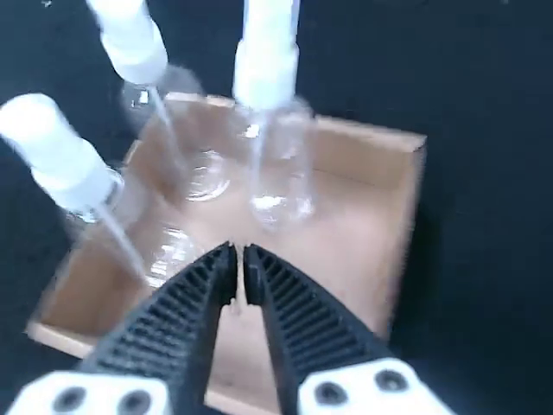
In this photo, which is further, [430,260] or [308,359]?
[430,260]

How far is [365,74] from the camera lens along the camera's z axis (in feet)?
0.969

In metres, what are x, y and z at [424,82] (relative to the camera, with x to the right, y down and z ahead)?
(0.111, -0.088, 0.286)

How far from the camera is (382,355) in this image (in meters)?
0.085

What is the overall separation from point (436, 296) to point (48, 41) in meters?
0.373

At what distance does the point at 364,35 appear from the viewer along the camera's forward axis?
311mm

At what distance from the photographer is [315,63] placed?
305 millimetres

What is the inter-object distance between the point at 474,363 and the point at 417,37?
0.766 feet

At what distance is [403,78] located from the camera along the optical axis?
0.289 m

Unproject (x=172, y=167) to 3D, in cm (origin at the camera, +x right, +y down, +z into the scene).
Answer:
(-6.5, -2.4, 25.9)

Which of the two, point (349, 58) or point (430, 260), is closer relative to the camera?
point (430, 260)

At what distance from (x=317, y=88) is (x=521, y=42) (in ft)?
0.506

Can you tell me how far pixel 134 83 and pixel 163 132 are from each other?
4.3 centimetres

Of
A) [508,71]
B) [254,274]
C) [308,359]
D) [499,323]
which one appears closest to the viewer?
[308,359]

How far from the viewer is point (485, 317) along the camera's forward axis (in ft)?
0.710

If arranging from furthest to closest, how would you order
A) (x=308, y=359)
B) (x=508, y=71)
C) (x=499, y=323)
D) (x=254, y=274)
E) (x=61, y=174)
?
1. (x=508, y=71)
2. (x=499, y=323)
3. (x=61, y=174)
4. (x=254, y=274)
5. (x=308, y=359)

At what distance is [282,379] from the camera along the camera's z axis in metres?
0.090

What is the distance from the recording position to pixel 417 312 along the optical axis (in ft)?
0.727

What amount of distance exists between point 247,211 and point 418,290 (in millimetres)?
114

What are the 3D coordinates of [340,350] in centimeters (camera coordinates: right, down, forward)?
(1.5, 3.3, 8.8)

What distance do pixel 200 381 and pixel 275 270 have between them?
0.121 ft

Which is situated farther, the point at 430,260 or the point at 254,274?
the point at 430,260

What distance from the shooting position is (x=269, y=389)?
212mm
